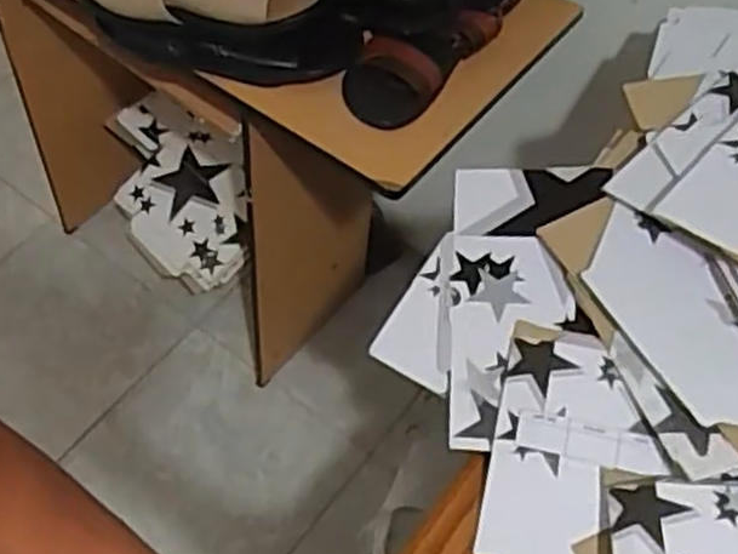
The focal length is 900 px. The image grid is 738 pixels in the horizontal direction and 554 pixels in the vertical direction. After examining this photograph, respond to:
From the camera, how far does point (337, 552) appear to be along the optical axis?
58.33 inches

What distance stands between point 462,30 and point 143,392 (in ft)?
2.99

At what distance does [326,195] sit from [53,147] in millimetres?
624

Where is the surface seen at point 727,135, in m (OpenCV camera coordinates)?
(0.310, -0.126, 0.823)

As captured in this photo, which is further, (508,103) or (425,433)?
(425,433)

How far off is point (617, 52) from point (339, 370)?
2.465ft

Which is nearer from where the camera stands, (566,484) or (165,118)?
(566,484)

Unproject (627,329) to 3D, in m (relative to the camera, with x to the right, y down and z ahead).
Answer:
(0.212, 0.042, 0.785)

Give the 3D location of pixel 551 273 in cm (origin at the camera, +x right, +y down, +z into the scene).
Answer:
(16.2, -0.4, 83.8)

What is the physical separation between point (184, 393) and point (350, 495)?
0.35 meters

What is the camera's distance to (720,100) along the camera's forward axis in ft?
2.92

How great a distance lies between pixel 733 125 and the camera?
2.726ft

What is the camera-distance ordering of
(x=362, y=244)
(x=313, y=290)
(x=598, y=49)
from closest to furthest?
(x=598, y=49) < (x=313, y=290) < (x=362, y=244)

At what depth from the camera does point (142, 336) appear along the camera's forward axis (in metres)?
1.67

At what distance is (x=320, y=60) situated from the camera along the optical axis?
1.03m

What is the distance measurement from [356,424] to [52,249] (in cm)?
73.6

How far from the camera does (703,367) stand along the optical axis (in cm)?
75.0

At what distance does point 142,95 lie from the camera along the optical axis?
1.62 meters

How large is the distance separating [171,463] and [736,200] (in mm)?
1080

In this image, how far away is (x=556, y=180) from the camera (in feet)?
2.91

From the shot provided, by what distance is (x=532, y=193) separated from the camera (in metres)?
0.88

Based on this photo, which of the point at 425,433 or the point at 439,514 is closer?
the point at 439,514

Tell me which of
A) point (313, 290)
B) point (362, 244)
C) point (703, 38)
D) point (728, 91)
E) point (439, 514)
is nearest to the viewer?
point (439, 514)
